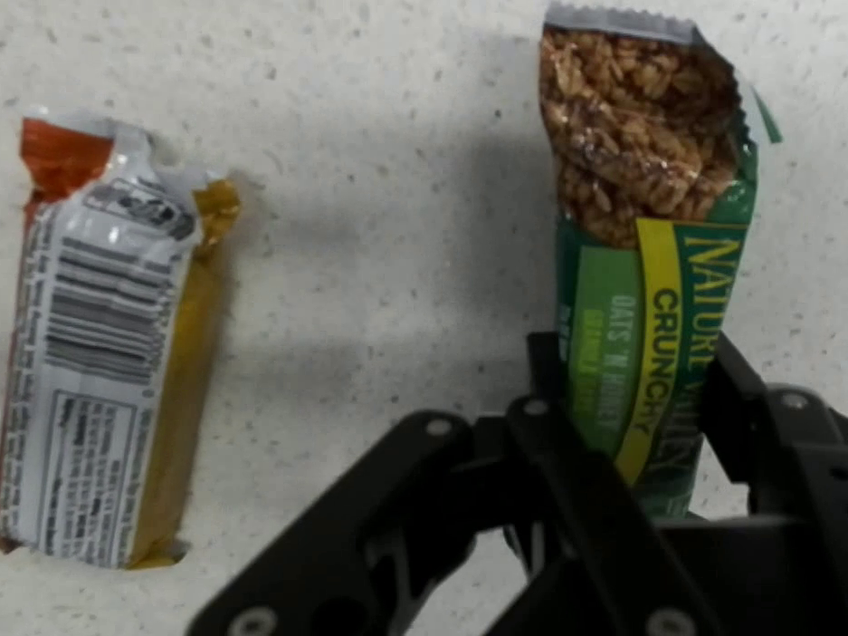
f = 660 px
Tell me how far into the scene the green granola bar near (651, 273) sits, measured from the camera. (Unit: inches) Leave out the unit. 5.2
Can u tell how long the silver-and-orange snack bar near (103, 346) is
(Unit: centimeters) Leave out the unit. 11.6
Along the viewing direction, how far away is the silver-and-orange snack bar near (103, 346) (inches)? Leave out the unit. 6.0
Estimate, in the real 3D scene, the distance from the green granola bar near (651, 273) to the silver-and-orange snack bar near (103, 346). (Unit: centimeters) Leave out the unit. 12.5
